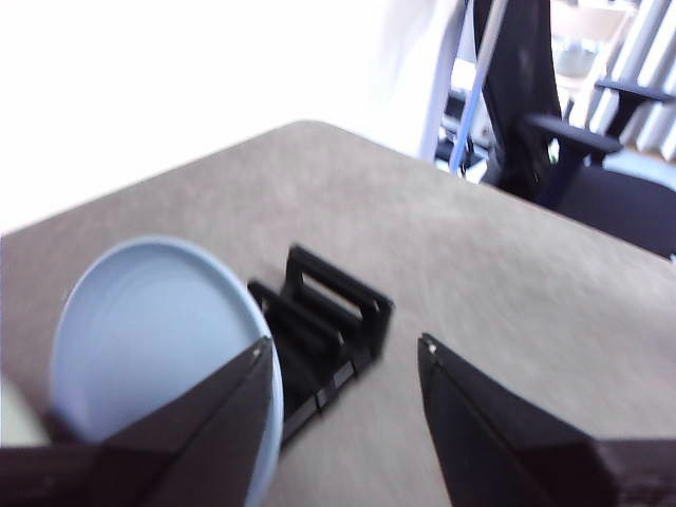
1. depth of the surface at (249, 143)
78.7 centimeters
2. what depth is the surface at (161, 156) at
67.2 centimeters
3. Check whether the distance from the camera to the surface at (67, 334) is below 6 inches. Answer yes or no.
no
